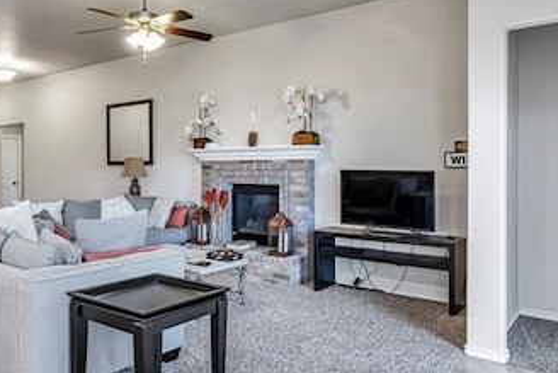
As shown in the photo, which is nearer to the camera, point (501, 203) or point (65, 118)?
point (501, 203)

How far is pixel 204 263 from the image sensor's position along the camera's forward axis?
442 centimetres

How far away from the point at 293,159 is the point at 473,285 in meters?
2.55

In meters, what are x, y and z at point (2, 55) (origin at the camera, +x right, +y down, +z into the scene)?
(-4.00, -1.90, 7.20)

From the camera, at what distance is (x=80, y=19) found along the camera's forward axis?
18.2 ft

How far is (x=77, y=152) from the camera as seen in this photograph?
8.26 metres

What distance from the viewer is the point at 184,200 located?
680cm

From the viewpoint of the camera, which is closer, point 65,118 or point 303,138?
point 303,138

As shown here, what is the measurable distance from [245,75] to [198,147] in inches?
42.4

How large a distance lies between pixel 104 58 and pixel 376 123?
4478 millimetres

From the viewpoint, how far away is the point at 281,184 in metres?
5.65

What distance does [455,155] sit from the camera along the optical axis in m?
4.69

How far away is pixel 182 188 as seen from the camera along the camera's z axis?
6857 mm

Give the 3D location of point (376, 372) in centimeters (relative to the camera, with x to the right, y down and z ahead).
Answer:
(58, 110, 314)

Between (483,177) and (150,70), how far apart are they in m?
5.22

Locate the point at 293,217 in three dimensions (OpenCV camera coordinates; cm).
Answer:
(15, 32, 556)

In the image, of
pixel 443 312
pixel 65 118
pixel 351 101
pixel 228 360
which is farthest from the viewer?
pixel 65 118

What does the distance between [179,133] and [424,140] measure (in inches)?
134

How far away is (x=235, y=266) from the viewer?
4399mm

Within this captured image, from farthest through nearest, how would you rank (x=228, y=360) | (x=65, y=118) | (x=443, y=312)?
(x=65, y=118)
(x=443, y=312)
(x=228, y=360)

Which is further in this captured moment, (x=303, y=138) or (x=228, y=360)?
(x=303, y=138)

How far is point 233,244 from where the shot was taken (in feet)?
18.0

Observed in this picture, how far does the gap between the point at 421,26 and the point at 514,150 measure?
1.54 metres
